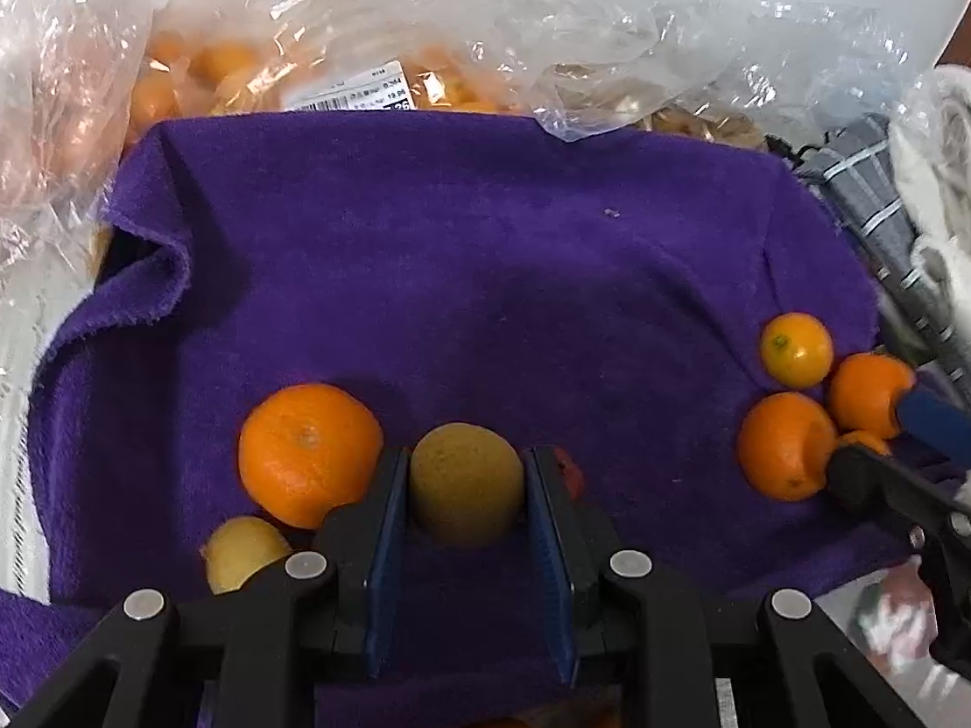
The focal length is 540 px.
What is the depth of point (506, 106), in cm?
22.8
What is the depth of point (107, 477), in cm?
11.4
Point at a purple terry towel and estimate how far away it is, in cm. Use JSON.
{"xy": [583, 297], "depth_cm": 21.1}
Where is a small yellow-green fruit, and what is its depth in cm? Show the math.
Location: (466, 475)
Edges: (467, 424), (467, 547)
Apparent span = 547 − 424 = 123 px
Physical span ≈ 2.7 cm
Distance = focal length × physical span / apparent span = 540 × 2.7 / 123 = 11.9 cm
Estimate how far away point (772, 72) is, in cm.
22.9
